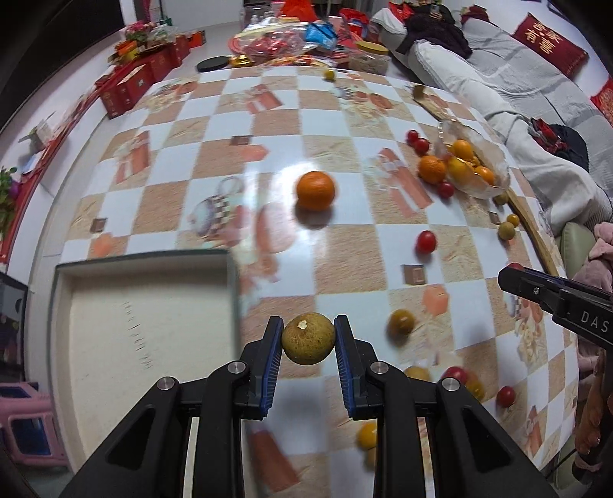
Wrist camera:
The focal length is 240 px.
From the camera, how far is point (318, 197)?
19.7 cm

For the log: distance between point (174, 321) and point (132, 355)?
5.5 cm

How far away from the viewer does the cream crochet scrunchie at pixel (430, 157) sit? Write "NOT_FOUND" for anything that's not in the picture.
NOT_FOUND

Which of the open beige box at pixel (146, 326) and point (399, 272) is at the front, depth-wise? Write "NOT_FOUND" for anything that's not in the picture.
The open beige box at pixel (146, 326)

At which pixel can you see a round brownish-green fruit, and how far away, in cm? Write "NOT_FOUND" for anything that's not in the picture.
(308, 344), 9.7 cm

